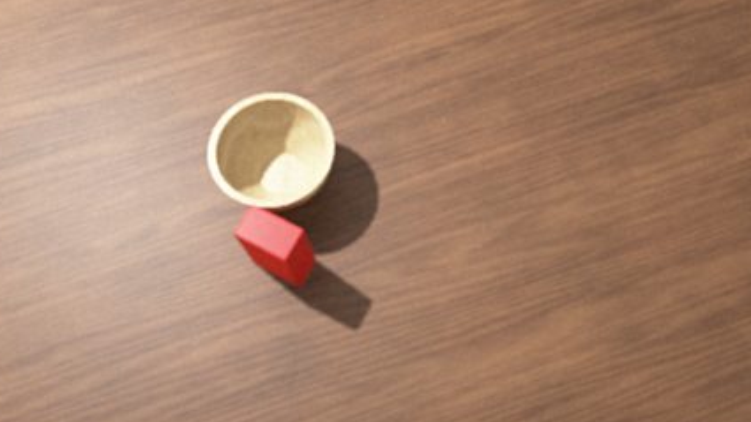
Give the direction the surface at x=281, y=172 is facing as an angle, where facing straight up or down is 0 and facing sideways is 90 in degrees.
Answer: 0
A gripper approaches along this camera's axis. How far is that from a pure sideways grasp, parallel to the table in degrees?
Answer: 69
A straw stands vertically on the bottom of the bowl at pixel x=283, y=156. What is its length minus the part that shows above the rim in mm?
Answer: 39
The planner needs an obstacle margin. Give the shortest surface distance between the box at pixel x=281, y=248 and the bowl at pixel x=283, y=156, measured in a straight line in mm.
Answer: 5
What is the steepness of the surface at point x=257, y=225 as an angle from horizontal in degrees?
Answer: 0
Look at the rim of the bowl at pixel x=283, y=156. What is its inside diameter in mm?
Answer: 72
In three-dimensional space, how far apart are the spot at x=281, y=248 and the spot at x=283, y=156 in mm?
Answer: 104
